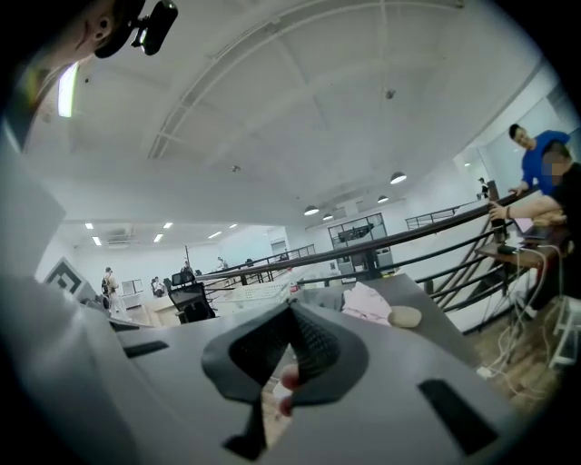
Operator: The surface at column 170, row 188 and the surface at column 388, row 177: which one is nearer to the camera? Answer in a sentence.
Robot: That would be the surface at column 170, row 188.
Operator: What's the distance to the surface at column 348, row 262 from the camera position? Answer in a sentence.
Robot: Its depth is about 26.3 ft.
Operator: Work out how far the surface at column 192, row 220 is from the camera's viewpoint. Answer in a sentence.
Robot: That's 8.3 ft.
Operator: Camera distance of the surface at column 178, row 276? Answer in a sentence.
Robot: It's roughly 5.1 ft from the lens.
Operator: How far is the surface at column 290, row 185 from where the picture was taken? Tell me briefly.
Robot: Maybe 15.9 ft.
